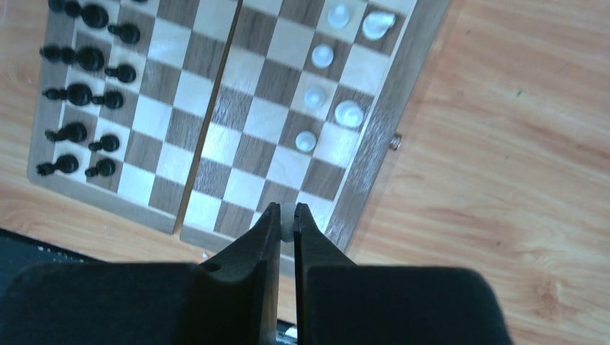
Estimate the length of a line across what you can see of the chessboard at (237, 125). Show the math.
Actual size: about 30.8 cm
Opposite edges: (34, 125), (397, 125)
Size in pixels = 397 - 34 = 363 px
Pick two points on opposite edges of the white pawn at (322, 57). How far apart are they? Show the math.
Actual size: about 1.7 cm
Opposite edges: (322, 44), (322, 67)
Size in pixels = 67 - 44 = 23 px
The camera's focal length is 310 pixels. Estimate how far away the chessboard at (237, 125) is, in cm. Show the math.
Distance = focal length * actual size / size in pixels = 310 * 30.8 / 363 = 26.3 cm
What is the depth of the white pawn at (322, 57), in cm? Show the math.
Distance = focal length * actual size / size in pixels = 310 * 1.7 / 23 = 22.9 cm
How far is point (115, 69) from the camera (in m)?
0.242
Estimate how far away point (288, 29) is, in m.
0.231
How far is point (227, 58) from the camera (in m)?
0.239
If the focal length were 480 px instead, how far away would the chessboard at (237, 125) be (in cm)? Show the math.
Distance = focal length * actual size / size in pixels = 480 * 30.8 / 363 = 40.7 cm
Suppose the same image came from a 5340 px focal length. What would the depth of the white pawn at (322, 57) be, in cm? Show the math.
Distance = focal length * actual size / size in pixels = 5340 * 1.7 / 23 = 394.7 cm
